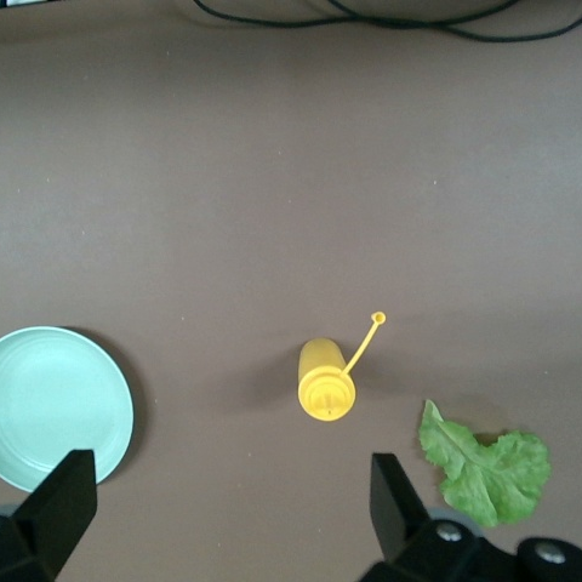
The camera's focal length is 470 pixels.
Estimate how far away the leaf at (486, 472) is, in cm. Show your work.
True size ≈ 13.7 cm
Edges: (425, 453), (541, 491)
Size in the image = √((541 - 425)² + (491 - 453)²) = 122 px
Distance = focal length × true size / size in the image = 470 × 13.7 / 122 = 52.8 cm
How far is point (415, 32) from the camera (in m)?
0.496
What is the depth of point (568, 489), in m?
0.530
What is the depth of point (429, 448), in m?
0.527
